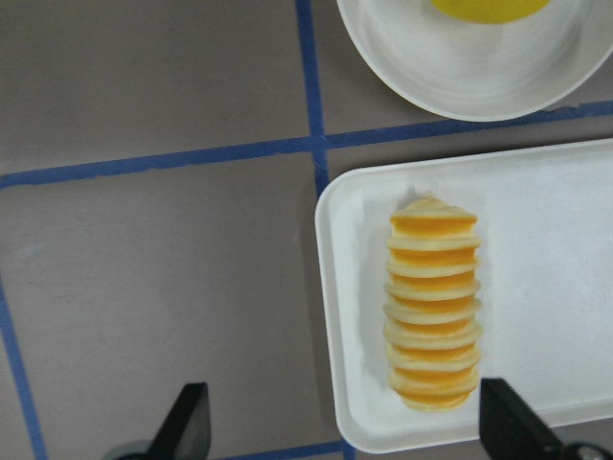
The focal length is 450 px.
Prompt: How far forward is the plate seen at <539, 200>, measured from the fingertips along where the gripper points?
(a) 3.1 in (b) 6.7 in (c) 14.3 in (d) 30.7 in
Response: (b)

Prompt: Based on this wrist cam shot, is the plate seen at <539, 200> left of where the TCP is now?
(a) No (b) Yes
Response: (a)

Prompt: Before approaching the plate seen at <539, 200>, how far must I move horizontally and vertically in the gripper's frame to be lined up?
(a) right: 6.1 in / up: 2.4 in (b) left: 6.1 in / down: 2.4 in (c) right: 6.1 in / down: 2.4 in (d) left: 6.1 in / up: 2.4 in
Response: (a)

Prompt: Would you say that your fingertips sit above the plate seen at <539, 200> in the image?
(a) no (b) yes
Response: (a)

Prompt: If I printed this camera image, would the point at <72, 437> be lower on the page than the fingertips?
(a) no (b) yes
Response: (b)

